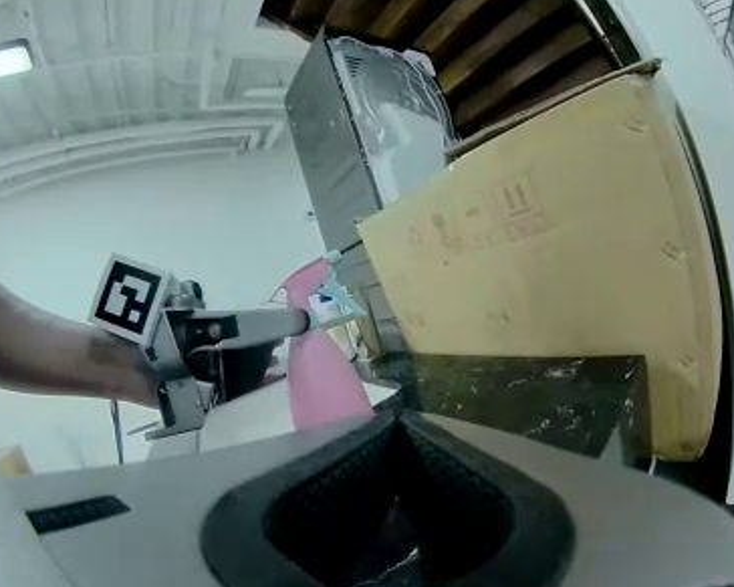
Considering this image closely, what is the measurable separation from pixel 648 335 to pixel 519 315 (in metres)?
0.158

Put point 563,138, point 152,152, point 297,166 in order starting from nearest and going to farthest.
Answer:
point 563,138
point 152,152
point 297,166

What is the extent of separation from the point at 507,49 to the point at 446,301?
6.351ft

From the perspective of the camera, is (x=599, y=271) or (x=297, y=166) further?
(x=297, y=166)

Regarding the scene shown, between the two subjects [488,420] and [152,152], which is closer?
[488,420]

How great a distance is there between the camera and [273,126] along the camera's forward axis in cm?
241.1

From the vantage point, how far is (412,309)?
0.562 metres

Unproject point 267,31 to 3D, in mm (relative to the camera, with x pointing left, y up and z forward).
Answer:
(673, 1609, 1484)

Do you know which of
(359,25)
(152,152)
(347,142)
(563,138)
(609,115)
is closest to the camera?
(609,115)

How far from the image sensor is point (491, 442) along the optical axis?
0.266 ft

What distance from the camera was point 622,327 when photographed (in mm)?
269

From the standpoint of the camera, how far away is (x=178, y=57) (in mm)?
1607

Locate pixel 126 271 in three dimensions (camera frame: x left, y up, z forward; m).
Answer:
(0.215, 0.015, 0.239)

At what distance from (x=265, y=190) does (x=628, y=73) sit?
2962 millimetres

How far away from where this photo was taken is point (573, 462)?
6.2 cm

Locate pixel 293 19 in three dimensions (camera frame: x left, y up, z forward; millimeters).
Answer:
(517, 1712, 1485)

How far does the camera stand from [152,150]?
6.917ft

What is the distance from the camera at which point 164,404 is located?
257 millimetres

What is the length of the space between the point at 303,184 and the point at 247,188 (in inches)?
22.56

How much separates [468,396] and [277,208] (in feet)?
9.180

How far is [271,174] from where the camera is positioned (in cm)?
279.6

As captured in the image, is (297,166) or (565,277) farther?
(297,166)

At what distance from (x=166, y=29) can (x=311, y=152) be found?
151.8 cm
